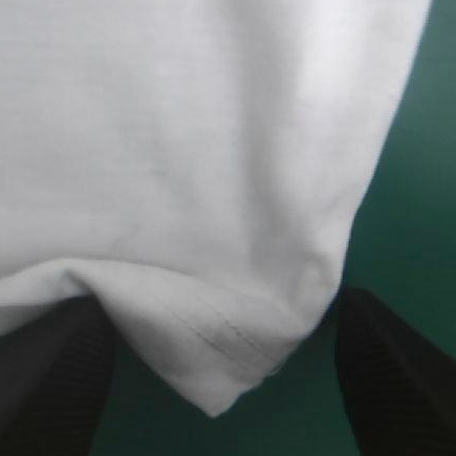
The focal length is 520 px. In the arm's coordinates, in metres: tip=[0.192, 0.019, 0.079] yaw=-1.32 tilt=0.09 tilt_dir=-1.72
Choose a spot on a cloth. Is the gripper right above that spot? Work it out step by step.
Cloth: pixel (148, 136)
Spot straight below the gripper: (226, 322)
Error right in the picture ≈ -0.016 m
Error up in the picture ≈ 0.044 m
Picture right, in the arm's axes = (cos(yaw), sin(yaw)) = (cos(-1.32), sin(-1.32)) = (0.248, -0.969)
Picture up, in the arm's axes = (-sin(yaw), cos(yaw)) = (0.969, 0.248)
Move = error right × picture right + error up × picture up = -0.016 × (0.248, -0.969) + 0.044 × (0.969, 0.248) = (0.039, 0.026) m
Goal = tip + move = (0.192, 0.019) + (0.039, 0.026) = (0.231, 0.045) m
Length of the move = √(0.039² + 0.026²) = 0.047 m
Lined up (within 0.02 m)? 0.047 ≥ 0.02, so no
